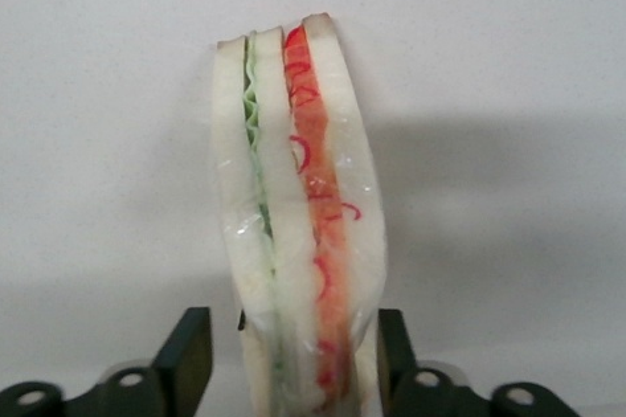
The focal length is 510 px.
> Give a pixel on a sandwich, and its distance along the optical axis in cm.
(299, 213), 14.6 cm
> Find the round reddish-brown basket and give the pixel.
I can't tell, because I don't see any round reddish-brown basket.
